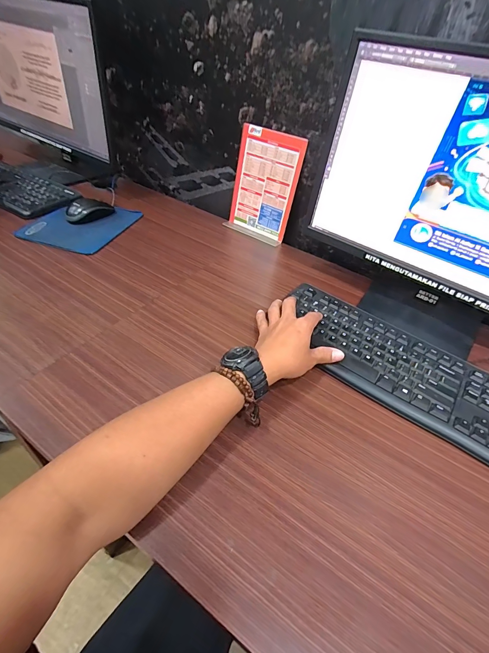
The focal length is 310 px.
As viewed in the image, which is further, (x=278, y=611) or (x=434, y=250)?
(x=434, y=250)

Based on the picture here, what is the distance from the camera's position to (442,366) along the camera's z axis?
46.0 cm

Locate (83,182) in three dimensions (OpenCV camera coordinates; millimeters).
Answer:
(-441, -395, 862)

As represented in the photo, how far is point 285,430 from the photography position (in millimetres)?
383

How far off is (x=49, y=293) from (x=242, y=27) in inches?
23.20

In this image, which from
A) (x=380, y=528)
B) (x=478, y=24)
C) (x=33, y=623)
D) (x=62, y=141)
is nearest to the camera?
(x=33, y=623)

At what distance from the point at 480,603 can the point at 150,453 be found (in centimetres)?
32.2

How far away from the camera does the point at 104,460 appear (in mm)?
259

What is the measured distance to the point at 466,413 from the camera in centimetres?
40.5

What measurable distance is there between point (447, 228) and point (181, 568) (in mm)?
538

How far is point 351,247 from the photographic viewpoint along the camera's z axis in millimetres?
575

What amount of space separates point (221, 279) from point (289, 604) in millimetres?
478

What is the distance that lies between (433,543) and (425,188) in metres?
0.447

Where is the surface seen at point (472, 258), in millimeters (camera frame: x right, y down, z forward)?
(337, -100, 464)

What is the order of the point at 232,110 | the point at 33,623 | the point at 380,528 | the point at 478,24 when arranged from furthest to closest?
the point at 232,110 → the point at 478,24 → the point at 380,528 → the point at 33,623

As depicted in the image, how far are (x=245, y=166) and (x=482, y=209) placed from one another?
1.533 feet

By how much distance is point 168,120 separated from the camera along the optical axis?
769 mm

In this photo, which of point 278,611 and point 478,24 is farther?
point 478,24

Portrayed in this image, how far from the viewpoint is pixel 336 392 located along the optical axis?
0.431 metres

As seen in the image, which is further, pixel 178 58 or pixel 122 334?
pixel 178 58

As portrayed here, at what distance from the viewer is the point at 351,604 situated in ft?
0.882

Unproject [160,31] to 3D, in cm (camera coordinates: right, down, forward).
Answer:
(-17.9, -62.7, 66.8)

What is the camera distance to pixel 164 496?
306 millimetres
